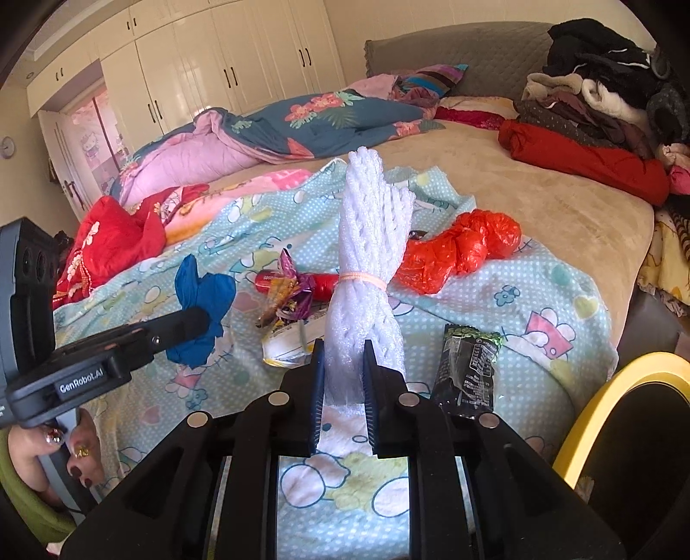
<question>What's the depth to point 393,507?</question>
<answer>12.0 cm</answer>
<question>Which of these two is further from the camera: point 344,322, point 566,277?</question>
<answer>point 566,277</answer>
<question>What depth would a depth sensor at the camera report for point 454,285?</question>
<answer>24.9 cm</answer>
